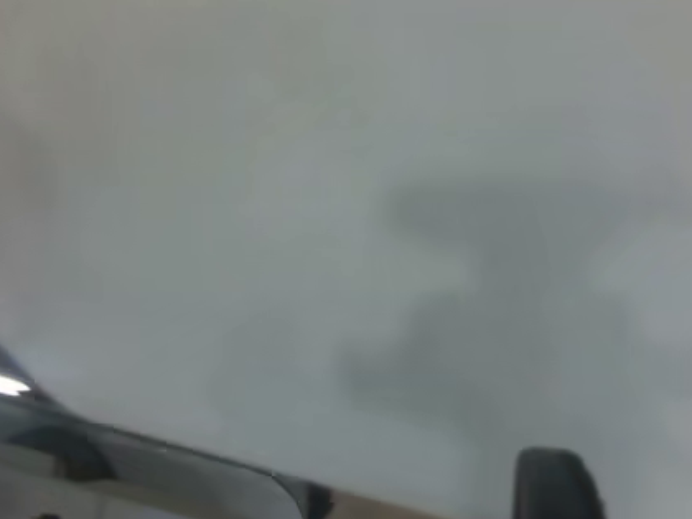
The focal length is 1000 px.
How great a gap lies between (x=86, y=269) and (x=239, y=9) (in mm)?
136

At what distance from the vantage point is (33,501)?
0.463 metres

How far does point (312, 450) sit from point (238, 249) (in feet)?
0.324

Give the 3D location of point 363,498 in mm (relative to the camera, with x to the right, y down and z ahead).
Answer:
(8, 111, 463)

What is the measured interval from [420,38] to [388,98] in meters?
0.030

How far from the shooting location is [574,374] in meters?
0.457

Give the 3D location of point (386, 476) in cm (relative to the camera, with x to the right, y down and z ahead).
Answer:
(1.9, 10.0, 46.0)

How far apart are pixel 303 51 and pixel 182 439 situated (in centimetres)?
18.5

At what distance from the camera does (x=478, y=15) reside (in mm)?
449

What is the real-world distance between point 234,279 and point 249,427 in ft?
0.226

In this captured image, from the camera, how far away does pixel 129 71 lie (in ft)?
1.485

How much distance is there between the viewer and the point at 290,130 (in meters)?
0.453

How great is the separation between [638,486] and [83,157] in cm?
29.3

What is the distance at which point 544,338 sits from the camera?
0.456 meters

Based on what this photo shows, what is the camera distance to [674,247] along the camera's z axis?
0.453 metres

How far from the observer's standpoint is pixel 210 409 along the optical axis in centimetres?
46.0

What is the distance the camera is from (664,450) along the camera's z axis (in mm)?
458

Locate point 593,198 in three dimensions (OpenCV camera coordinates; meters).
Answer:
(0.111, -0.027, 0.453)
